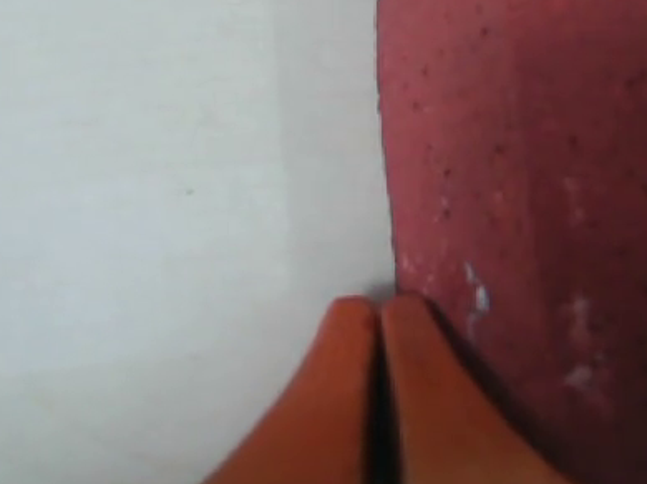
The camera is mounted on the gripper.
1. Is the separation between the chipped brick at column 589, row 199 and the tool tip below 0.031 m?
No.
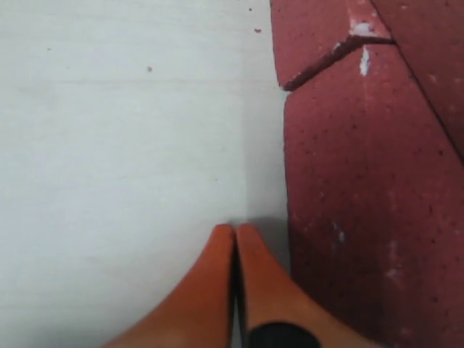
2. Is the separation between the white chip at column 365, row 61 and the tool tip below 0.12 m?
Yes.
